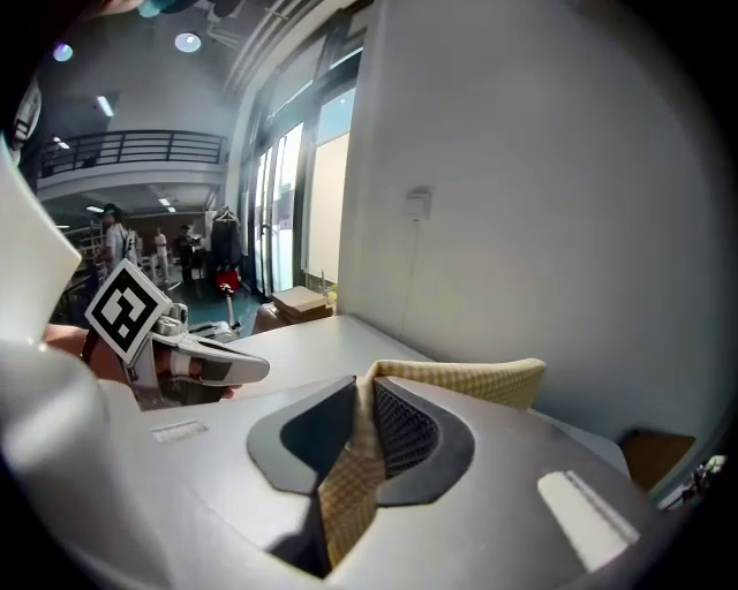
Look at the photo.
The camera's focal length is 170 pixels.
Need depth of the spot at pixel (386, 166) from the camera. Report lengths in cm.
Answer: I'd estimate 61.3 centimetres.
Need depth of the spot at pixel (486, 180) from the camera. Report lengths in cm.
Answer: That's 41.4 centimetres.
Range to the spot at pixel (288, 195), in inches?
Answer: I'd estimate 65.0 inches.
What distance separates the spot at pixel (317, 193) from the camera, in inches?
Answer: I'd estimate 54.8 inches.
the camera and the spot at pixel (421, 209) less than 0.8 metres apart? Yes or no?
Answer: yes
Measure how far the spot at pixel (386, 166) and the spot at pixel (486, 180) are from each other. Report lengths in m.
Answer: ~0.384 metres
